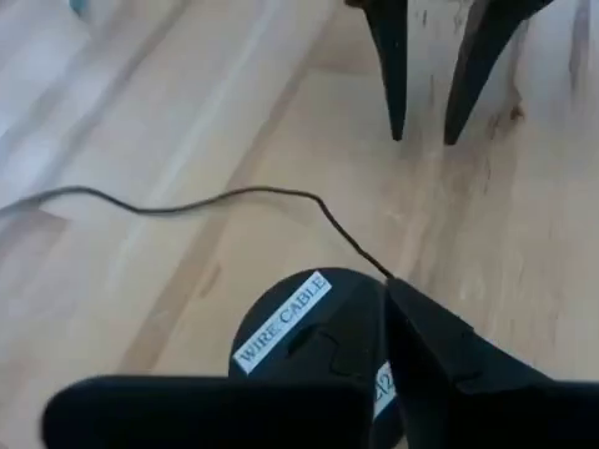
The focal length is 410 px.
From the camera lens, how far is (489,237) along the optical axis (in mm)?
185

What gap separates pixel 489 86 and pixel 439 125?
1.66 inches

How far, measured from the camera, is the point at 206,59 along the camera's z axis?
28.4 cm

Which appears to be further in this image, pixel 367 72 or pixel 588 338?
pixel 367 72

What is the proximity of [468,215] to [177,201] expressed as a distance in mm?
154

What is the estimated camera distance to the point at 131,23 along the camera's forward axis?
320mm

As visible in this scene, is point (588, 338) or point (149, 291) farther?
point (149, 291)

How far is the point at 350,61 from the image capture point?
0.259 meters

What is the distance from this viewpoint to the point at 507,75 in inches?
9.10

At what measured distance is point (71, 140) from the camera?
0.267 m

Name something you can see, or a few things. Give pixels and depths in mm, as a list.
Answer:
- small black spool (317, 343): 67 mm

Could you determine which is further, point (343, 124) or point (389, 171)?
point (343, 124)

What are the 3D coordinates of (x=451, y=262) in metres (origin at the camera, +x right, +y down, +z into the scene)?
(0.071, 0.018, 0.183)

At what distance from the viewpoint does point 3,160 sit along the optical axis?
26.8 centimetres

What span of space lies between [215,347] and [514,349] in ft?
0.425

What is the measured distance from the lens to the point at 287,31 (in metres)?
0.284

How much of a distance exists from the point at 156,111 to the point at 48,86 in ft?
0.308

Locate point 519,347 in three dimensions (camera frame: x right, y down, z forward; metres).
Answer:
(0.092, 0.051, 0.160)
